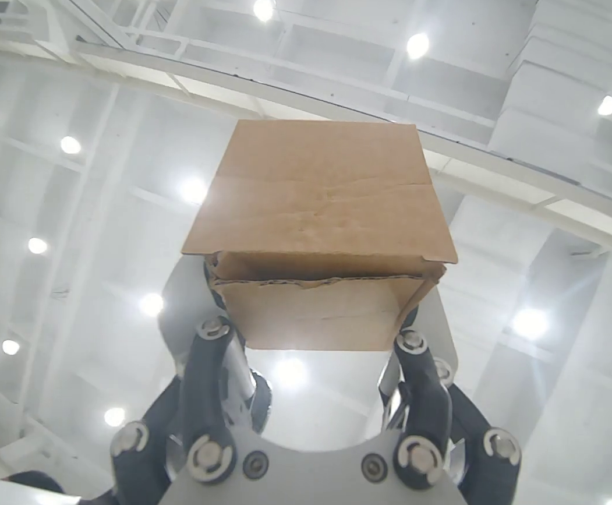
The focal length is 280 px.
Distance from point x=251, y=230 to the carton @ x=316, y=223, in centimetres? about 2.1 cm
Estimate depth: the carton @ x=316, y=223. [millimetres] about 89 mm
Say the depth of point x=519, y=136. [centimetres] about 481.7 cm
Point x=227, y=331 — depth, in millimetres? about 88 mm
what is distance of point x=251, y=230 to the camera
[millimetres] about 90 mm
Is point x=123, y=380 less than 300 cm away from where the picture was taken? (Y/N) N
